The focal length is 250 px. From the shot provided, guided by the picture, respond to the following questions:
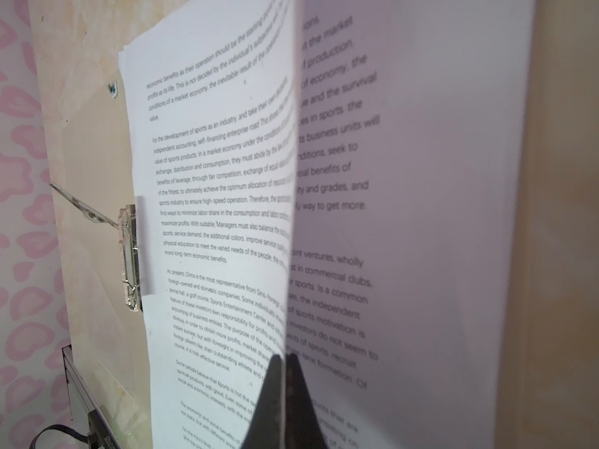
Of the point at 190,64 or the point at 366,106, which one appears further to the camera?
the point at 190,64

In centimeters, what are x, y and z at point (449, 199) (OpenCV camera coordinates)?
(4.3, -0.7, 7.6)

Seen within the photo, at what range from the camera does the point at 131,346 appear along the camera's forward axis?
0.839 ft

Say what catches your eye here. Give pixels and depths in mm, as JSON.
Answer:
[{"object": "top sheet", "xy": [221, 195], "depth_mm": 135}]

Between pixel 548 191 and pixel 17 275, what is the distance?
736 mm

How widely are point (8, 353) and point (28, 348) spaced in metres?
0.027

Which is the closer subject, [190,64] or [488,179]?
[488,179]

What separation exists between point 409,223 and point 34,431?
834 millimetres

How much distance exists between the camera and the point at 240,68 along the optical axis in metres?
0.116

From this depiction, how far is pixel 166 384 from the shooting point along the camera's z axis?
192 mm

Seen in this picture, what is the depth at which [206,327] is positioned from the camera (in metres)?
0.158

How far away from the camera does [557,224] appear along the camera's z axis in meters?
0.066

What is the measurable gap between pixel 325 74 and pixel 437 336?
0.091 m

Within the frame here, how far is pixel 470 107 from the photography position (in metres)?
0.071

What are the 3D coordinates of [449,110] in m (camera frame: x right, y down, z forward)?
(0.041, -0.030, 0.073)

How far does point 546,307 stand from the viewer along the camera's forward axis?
69mm

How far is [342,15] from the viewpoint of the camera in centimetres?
8.7
